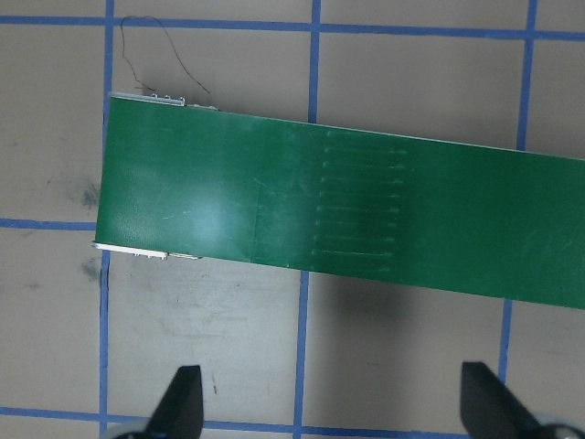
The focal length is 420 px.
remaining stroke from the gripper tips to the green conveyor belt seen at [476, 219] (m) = 0.27
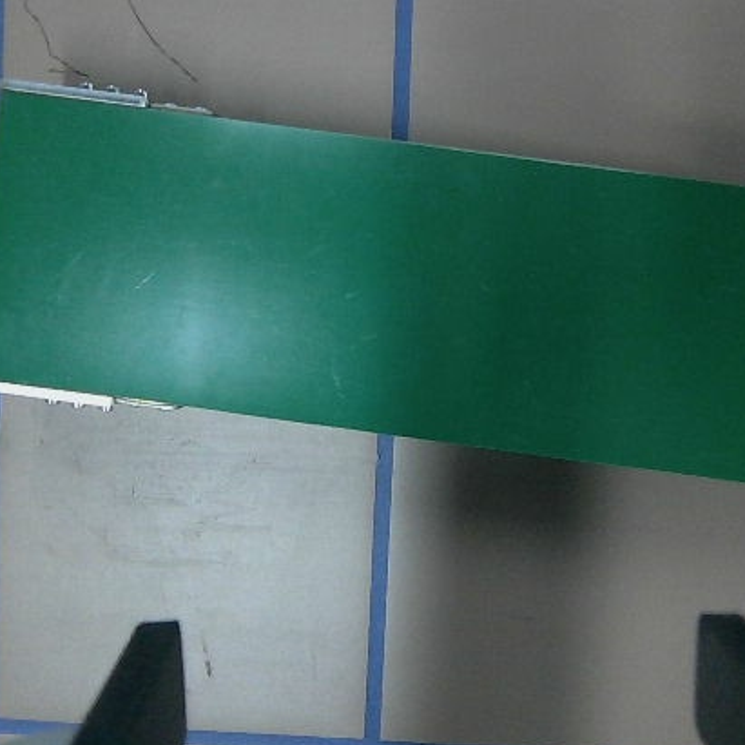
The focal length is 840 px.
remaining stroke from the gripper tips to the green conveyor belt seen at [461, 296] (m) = 0.27
